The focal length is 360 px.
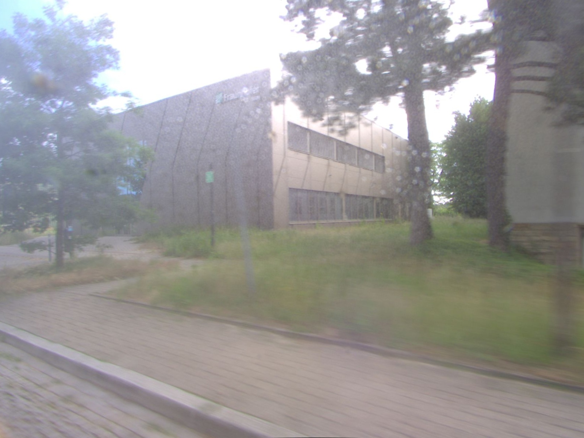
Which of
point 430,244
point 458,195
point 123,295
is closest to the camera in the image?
point 123,295

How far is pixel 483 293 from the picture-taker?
208 inches

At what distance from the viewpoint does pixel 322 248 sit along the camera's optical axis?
48.2ft

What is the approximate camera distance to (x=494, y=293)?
5359 millimetres

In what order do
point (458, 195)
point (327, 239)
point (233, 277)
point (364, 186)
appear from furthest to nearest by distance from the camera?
1. point (458, 195)
2. point (364, 186)
3. point (327, 239)
4. point (233, 277)

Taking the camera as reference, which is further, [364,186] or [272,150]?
[364,186]

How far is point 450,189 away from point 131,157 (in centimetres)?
4301

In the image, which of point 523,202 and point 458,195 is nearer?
point 523,202

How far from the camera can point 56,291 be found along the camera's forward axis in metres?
7.63

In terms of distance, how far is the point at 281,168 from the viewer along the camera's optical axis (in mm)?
22079

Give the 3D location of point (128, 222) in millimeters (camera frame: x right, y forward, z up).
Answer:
(-4923, 11165, -114)

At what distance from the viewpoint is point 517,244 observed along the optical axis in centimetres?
1400

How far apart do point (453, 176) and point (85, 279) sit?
49.5 m

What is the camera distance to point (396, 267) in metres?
7.62

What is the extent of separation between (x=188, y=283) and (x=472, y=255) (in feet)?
23.1

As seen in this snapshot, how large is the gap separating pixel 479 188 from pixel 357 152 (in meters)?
21.7

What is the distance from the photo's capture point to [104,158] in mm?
9239

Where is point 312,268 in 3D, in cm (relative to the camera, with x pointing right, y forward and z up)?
(47, 798, -106)

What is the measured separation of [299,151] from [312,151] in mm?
1892

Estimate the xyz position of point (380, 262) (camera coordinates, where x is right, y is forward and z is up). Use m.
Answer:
(1.97, 7.88, -0.94)

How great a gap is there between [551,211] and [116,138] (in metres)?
15.4

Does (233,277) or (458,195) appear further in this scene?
(458,195)

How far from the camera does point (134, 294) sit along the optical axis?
21.9 feet
